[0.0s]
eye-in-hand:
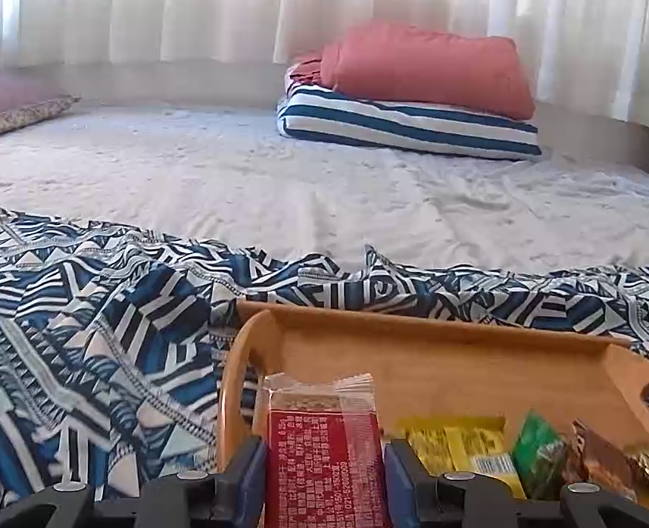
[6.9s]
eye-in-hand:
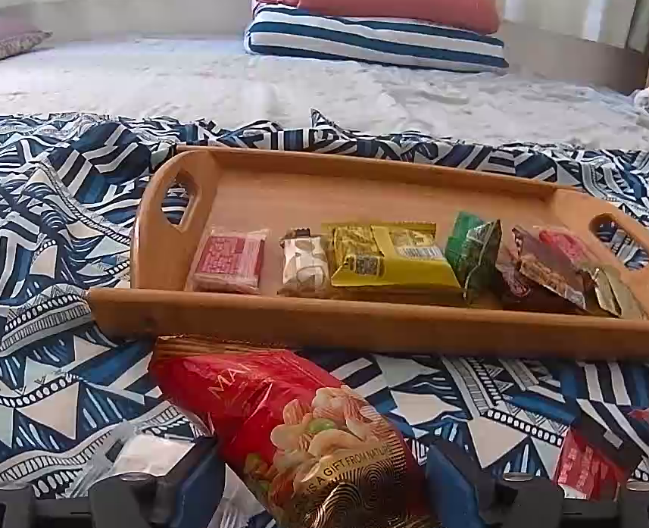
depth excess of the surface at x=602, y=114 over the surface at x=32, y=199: 72.7 centimetres
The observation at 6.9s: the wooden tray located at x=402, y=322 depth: 27.9 centimetres
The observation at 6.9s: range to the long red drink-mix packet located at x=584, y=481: 19.2 centimetres
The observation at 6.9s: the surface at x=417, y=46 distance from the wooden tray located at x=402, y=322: 116.9 centimetres
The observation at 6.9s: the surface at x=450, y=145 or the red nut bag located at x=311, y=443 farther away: The surface at x=450, y=145
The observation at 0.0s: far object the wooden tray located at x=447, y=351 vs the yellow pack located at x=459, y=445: The wooden tray
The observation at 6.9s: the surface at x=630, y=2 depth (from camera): 159.3 centimetres
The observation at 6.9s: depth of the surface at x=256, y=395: 14.2 centimetres
